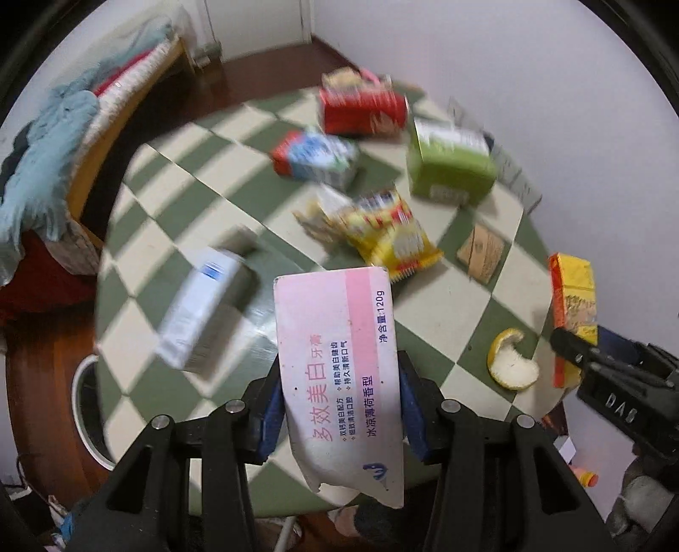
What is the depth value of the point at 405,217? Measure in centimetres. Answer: 23.7 cm.
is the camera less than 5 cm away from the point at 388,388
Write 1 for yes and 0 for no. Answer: 0
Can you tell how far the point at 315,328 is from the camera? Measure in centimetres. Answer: 9.3 cm.
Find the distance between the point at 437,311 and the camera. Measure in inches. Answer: 9.6 in.
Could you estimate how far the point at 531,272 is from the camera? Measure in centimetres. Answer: 26.3 cm.
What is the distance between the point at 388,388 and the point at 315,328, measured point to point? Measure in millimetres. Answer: 35 mm.
